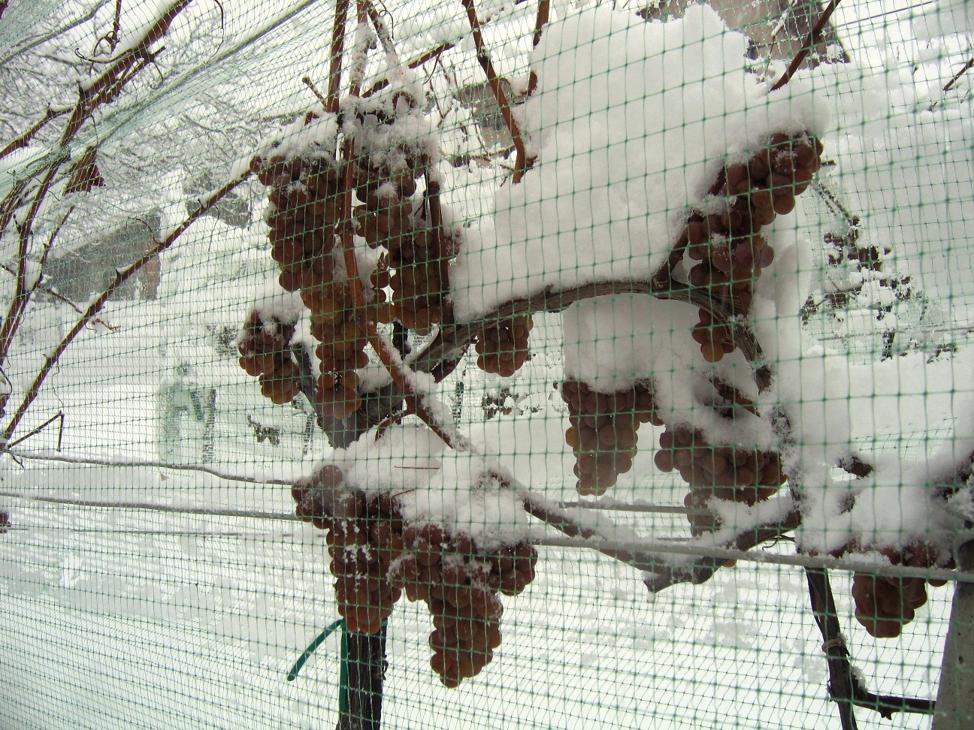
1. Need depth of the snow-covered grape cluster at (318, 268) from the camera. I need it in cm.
around 45.5 cm
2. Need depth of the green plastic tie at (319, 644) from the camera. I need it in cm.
around 51.4 cm
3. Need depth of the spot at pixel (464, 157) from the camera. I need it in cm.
around 48.5 cm
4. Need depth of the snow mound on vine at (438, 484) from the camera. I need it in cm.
around 44.0 cm
